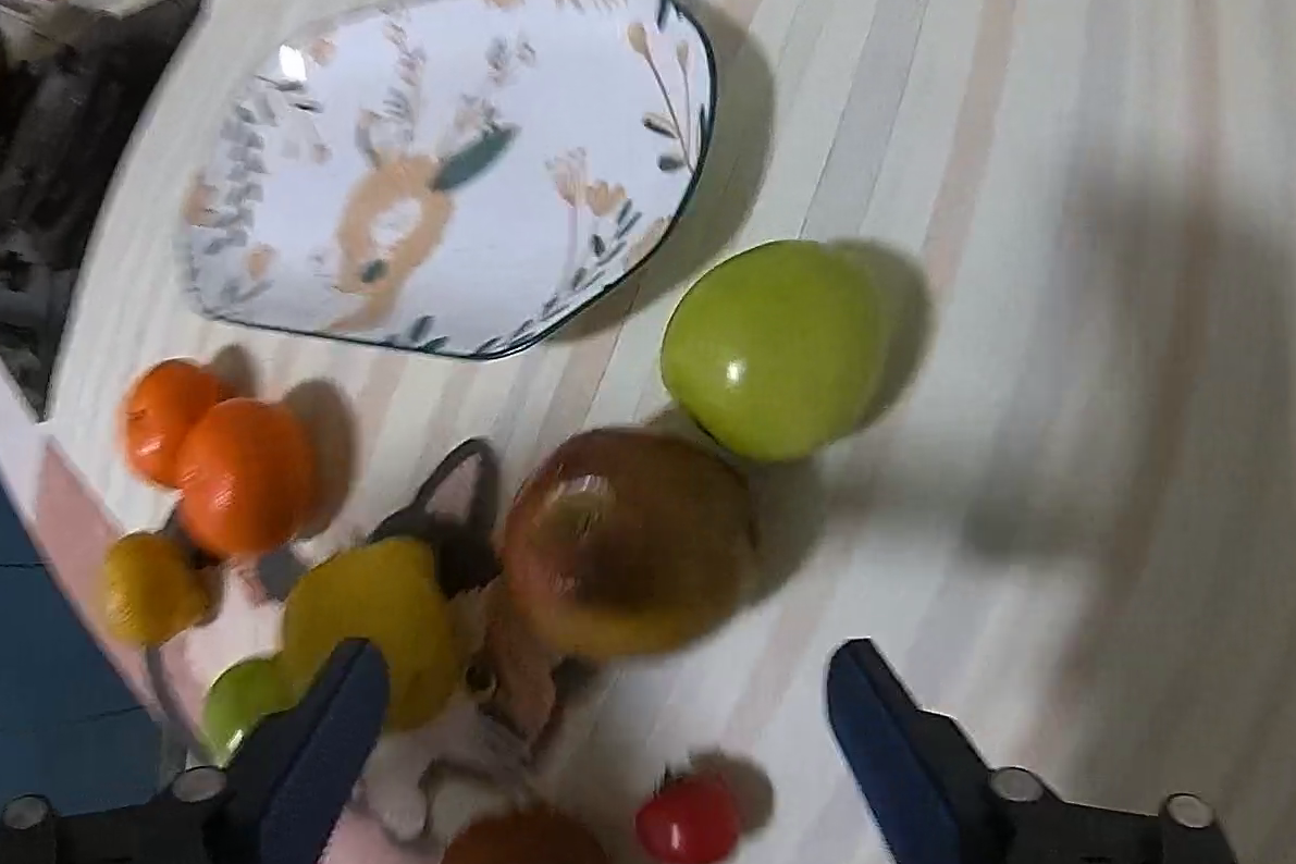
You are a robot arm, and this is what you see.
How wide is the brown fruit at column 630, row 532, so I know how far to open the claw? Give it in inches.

2.6 in or so.

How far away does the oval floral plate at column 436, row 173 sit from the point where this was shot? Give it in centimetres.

Somewhere near 24.4 cm.

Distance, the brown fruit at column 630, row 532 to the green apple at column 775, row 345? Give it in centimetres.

My estimate is 5.5 cm.

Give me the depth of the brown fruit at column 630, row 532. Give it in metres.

The brown fruit at column 630, row 532 sits about 0.153 m away.

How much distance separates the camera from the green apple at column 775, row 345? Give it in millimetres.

152 mm.

